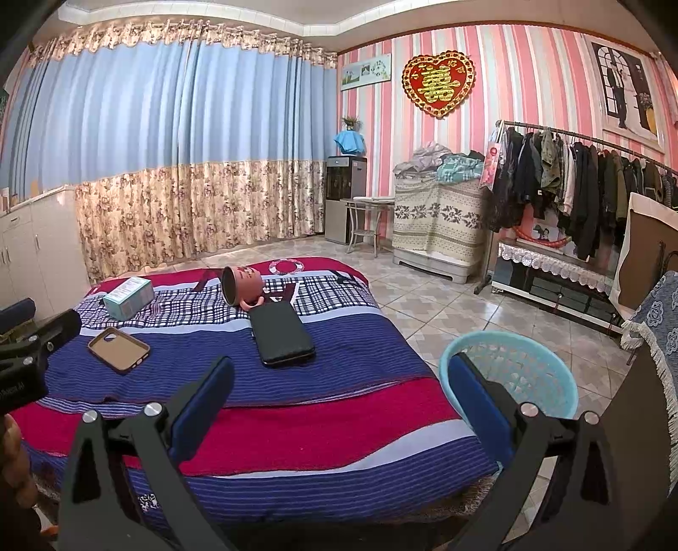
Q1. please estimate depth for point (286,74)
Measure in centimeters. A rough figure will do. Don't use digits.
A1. two hundred twenty-five centimetres

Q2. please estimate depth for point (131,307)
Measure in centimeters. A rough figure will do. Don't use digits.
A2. forty centimetres

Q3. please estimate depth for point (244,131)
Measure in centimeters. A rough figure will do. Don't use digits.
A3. two hundred twenty-four centimetres

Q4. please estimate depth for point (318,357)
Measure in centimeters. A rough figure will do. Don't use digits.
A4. thirty-six centimetres

